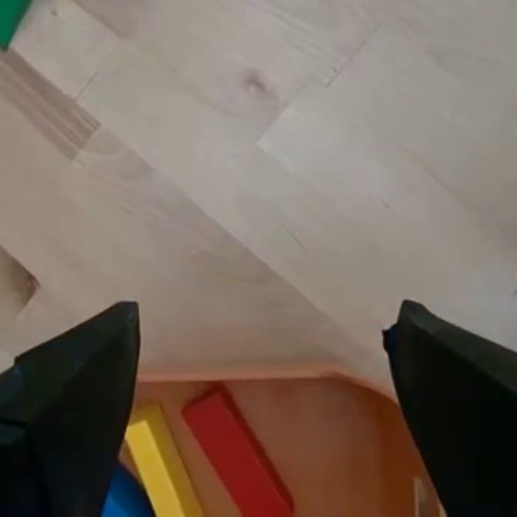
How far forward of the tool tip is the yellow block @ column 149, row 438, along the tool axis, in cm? 11.9
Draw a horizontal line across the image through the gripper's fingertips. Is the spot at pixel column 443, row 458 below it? yes
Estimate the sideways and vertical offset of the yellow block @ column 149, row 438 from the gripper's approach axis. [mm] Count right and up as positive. (-47, -141)
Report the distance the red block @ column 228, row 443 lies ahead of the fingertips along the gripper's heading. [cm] 12.4
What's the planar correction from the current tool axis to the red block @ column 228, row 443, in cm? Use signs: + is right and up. (-0.6, -14.8)
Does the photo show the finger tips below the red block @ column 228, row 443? no
